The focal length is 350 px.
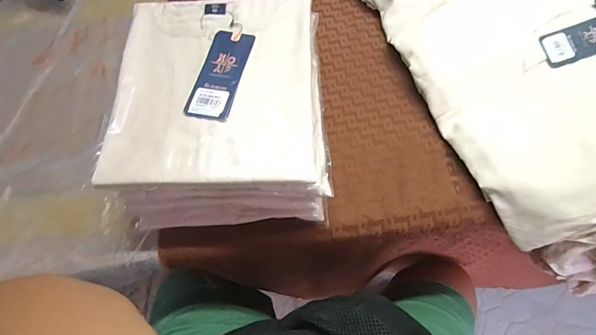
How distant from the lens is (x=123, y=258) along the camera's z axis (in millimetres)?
401

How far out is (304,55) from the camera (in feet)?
1.291

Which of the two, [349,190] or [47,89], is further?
[47,89]

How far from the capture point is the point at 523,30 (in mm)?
458

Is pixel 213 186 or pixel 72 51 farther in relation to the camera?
pixel 72 51

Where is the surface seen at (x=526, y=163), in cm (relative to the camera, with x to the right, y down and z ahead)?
(25.3, -0.4, 38.1)

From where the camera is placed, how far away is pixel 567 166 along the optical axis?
366mm

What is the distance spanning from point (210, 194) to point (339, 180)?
6.20 inches

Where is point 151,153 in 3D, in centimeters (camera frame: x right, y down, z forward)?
(-13.7, -1.3, 33.7)

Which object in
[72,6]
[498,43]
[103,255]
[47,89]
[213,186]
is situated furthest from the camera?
[72,6]

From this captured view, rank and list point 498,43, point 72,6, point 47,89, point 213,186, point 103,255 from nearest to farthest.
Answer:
point 213,186
point 103,255
point 498,43
point 47,89
point 72,6

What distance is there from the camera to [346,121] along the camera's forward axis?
471mm

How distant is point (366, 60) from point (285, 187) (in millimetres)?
270

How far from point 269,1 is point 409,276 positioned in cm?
53.0

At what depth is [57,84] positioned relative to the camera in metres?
0.538

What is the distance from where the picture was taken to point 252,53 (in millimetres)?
393

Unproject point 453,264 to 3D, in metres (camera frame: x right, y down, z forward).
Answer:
(0.290, 0.181, 0.644)

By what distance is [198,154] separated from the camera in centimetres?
33.6

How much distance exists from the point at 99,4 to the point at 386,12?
1.520 feet

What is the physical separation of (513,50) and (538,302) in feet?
2.780

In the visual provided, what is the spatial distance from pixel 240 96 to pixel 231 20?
0.391ft

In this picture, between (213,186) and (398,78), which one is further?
(398,78)

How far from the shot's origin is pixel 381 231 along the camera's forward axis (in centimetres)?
40.4
